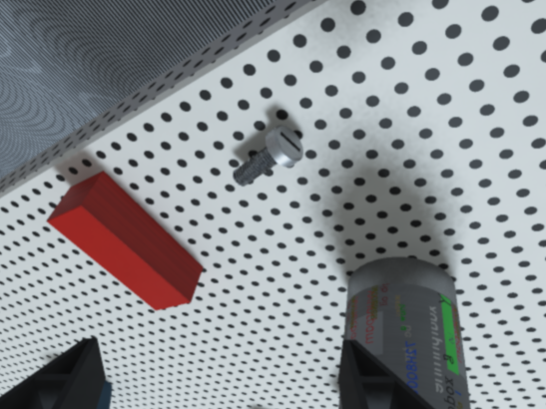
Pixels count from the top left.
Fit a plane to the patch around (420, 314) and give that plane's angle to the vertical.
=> 0°
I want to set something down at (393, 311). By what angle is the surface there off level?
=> 90°
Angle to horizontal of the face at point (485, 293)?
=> 0°
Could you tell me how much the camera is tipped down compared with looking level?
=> 44°
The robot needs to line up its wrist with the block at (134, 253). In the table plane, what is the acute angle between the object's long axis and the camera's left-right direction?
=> 57°
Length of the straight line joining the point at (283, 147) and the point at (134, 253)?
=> 3.6 inches
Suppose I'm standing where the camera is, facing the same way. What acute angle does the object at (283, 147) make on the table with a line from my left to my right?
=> 46°
